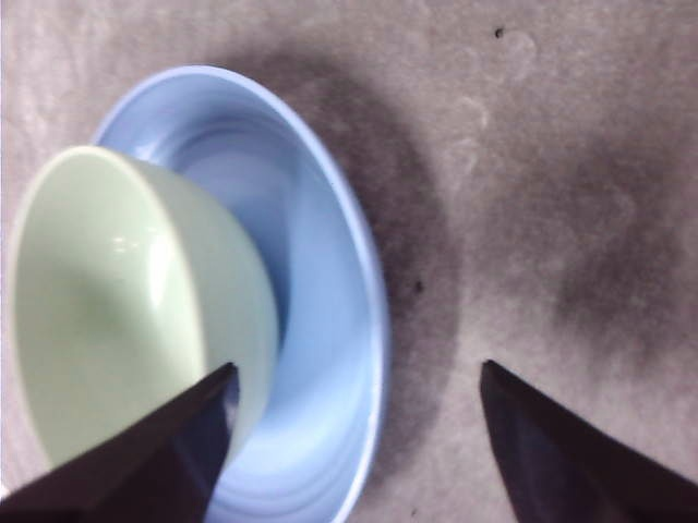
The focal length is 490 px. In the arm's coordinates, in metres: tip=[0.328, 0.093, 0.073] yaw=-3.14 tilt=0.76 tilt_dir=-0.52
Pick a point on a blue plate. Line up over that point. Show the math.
Blue plate: at (209, 124)
Where the gripper would land: (448, 351)
Gap right in the image ≈ -0.103 m
Gap up in the image ≈ 0.083 m
Image right, in the arm's axes = (cos(yaw), sin(yaw)) = (cos(-3.14), sin(-3.14)) = (-1.000, -0.002)
Image up, in the arm's axes = (-sin(yaw), cos(yaw)) = (0.002, -1.000)
Move = gap right · image right + gap up · image up = -0.103 · (-1.000, -0.002) + 0.083 · (0.002, -1.000) = (0.103, -0.083) m
Target = tip + move = (0.328, 0.093) + (0.103, -0.083) = (0.431, 0.010) m
Distance to move = √(0.103² + (-0.083)²) = 0.132 m
Lined up before moving (within 0.02 m)? 0.132 ≥ 0.02, so no
